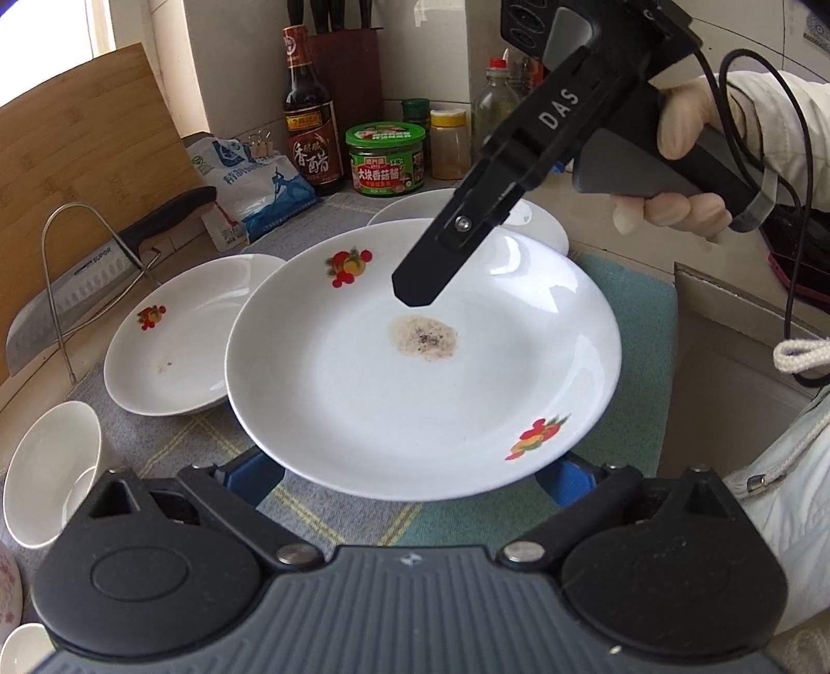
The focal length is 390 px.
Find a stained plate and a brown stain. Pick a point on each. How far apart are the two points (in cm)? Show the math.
Stained plate: pixel (415, 394), depth ≈ 16.3 cm
Brown stain: pixel (423, 340), depth ≈ 18.7 cm
Difference in the image plane ≈ 2.4 cm
Depth difference = 18.7 - 16.3 = 2.4 cm
Distance = √(difference in the image plane² + depth difference²) = √(2.4² + 2.4²) = 3.4 cm
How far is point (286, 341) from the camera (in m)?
0.175
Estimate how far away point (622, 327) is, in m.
0.272
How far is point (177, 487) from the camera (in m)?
0.082
